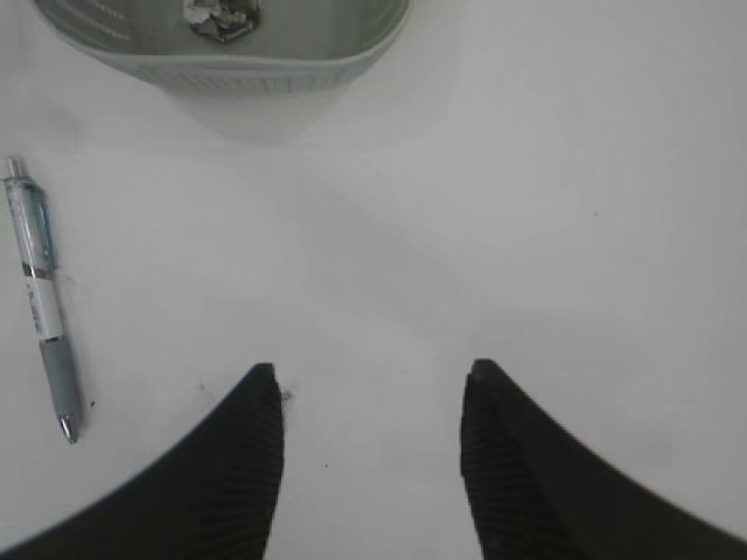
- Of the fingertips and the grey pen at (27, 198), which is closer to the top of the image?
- The grey pen at (27, 198) is closer to the top edge than the fingertips.
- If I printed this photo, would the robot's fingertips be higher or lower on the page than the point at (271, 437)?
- The robot's fingertips are higher in the photo.
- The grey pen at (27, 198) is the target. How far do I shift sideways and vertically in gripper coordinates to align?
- Move the gripper 6.7 inches to the left and 0.8 inches down.
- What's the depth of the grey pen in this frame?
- That's 11.5 inches.
